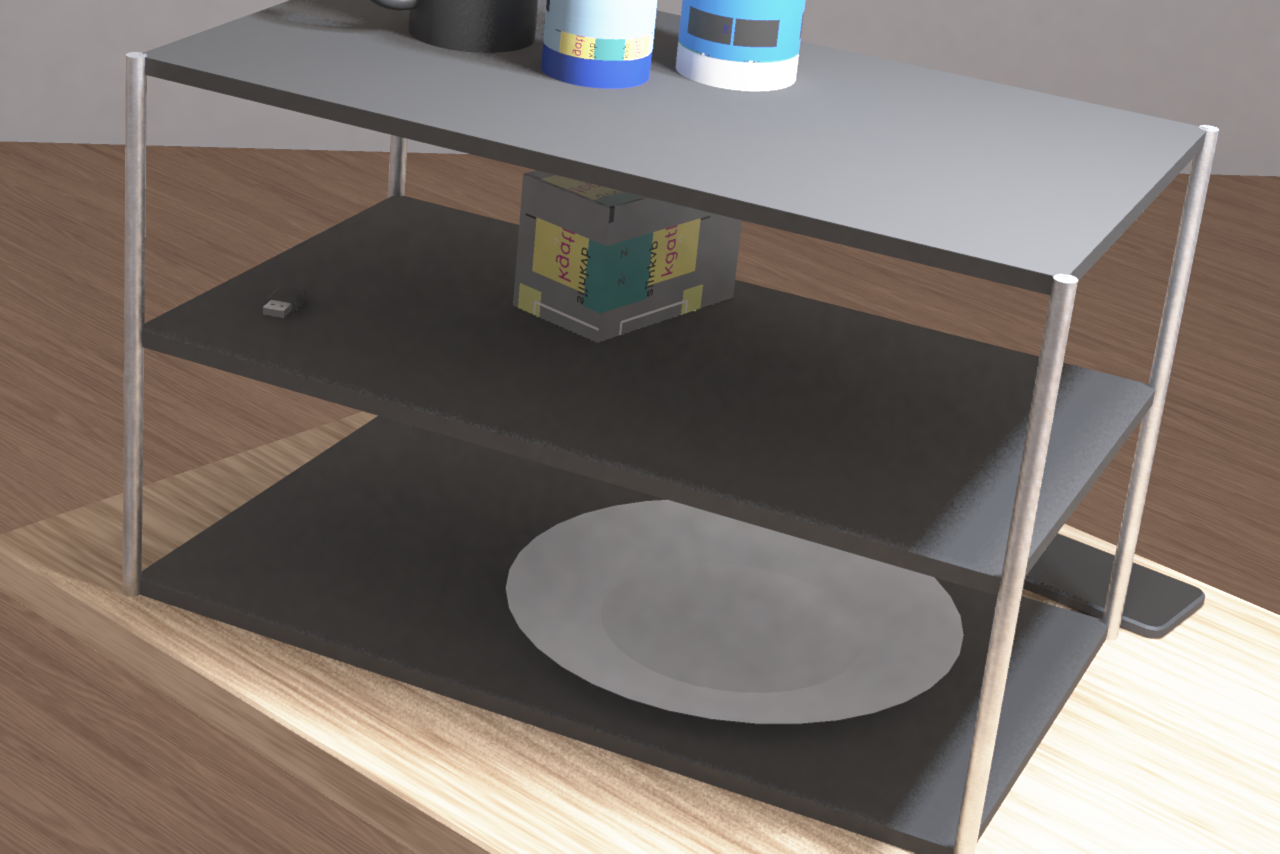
Query: What depth does the camera see the plate seen at (729, 616) at?
1: 1.38 m
2: 2.53 m
3: 4.63 m
Result: 1
Query: What depth does the camera see the surface at (342, 410) at?
1: 1.83 m
2: 8.07 m
3: 3.84 m
Result: 3
Query: What depth does the camera see the surface at (514, 805) at?
1: 2.65 m
2: 1.22 m
3: 0.26 m
4: 0.56 m
Result: 2
Query: What depth does the camera see the surface at (219, 87) at?
1: 1.23 m
2: 0.60 m
Result: 1
Query: What depth does the camera see the box seen at (617, 257) at?
1: 0.68 m
2: 1.33 m
Result: 2
Query: What depth does the camera see the surface at (3, 344) at?
1: 7.69 m
2: 3.95 m
3: 29.23 m
4: 15.00 m
Result: 2
Query: Please compute the straight-line distance between the box seen at (617, 257) and the plate seen at (729, 616).
1: 0.42 m
2: 0.21 m
3: 0.06 m
4: 0.11 m
Result: 2
